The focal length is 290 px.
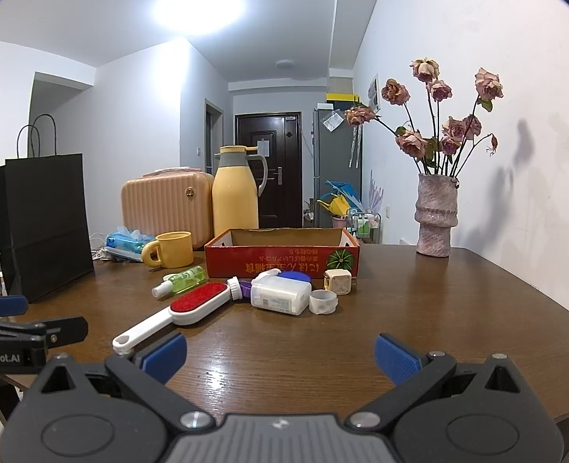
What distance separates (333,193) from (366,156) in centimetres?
55.6

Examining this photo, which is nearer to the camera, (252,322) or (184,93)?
(252,322)

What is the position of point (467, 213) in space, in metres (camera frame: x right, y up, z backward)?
(0.675, 0.086, -0.918)

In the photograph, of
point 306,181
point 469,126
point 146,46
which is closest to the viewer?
point 469,126

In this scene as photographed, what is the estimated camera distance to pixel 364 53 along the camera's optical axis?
2.640 meters

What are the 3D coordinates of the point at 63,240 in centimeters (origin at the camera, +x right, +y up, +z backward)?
(-55.4, -0.4, -57.2)

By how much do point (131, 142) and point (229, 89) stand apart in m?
2.380

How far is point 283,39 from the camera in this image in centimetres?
304.0

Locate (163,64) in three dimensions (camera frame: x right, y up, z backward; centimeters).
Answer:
(-138.4, 200.1, -277.3)

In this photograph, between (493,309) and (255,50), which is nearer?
(493,309)

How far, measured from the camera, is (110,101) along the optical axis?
2.886m

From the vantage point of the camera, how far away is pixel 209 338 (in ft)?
1.223

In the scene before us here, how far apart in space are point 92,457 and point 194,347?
0.348m

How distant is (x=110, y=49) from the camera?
2.526 metres

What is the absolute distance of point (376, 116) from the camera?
692mm

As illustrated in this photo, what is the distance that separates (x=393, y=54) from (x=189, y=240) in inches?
74.78

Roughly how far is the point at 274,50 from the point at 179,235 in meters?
3.634

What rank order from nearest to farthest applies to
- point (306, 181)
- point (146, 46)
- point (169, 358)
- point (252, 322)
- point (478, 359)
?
point (169, 358), point (478, 359), point (252, 322), point (146, 46), point (306, 181)

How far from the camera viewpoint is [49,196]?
1.711 feet

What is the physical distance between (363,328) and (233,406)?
0.231 m

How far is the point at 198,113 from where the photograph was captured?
11.256 feet

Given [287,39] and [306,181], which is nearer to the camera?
[287,39]

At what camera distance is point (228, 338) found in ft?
1.231
